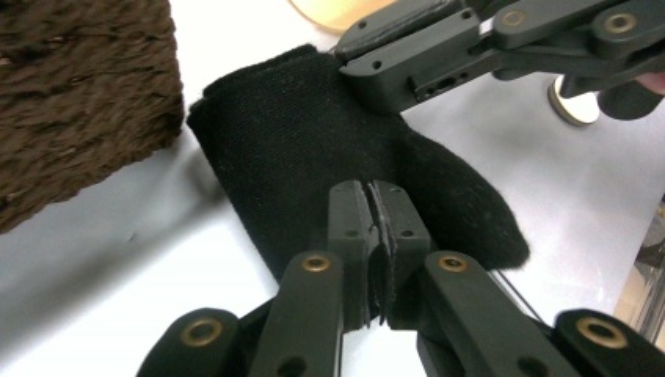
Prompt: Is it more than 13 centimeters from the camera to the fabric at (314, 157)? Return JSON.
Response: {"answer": false}

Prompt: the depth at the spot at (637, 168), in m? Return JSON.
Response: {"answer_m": 0.215}

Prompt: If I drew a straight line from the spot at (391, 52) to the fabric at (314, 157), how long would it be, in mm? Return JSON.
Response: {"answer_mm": 37}

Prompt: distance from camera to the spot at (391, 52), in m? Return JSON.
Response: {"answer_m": 0.097}

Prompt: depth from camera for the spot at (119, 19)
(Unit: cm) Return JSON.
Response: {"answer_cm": 6.9}

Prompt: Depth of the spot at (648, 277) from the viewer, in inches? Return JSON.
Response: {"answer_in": 7.2}

